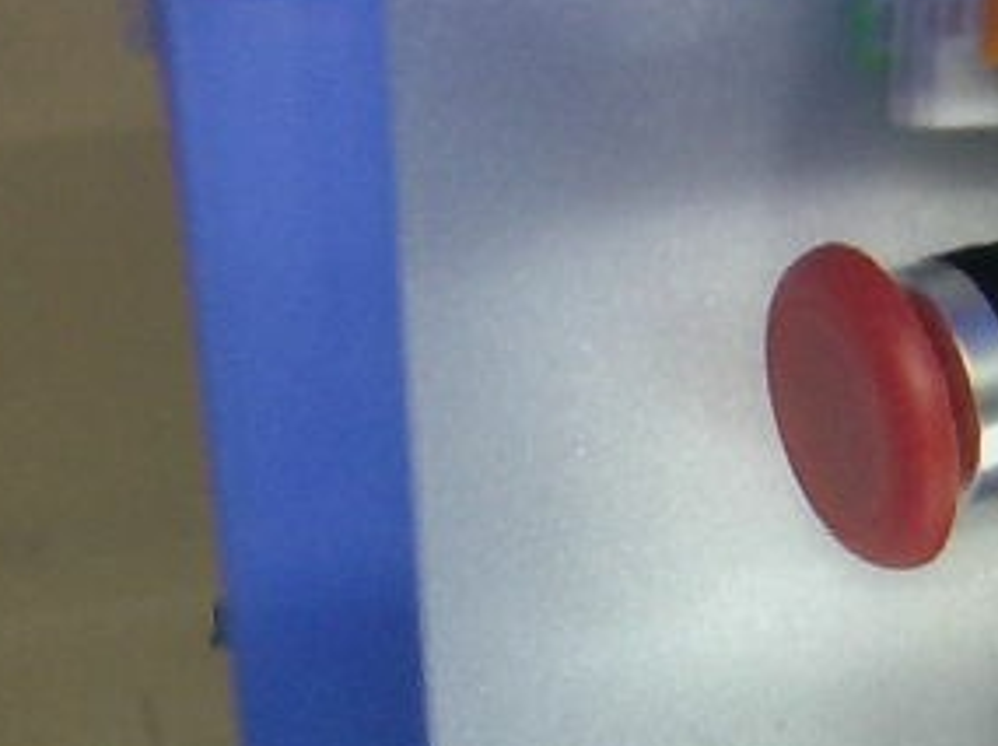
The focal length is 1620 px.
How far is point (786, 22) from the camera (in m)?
0.179
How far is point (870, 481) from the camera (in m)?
0.172
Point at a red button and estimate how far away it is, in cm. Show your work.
Position in the image: (880, 488)
Edges: (826, 245), (916, 562)
Size in pixels = sqrt((916 - 826)**2 + (562 - 245)**2) = 330 px
Actual size ~ 3.5 cm
Depth = focal length * actual size / size in pixels = 1620 * 3.5 / 330 = 17.2 cm
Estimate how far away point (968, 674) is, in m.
0.204
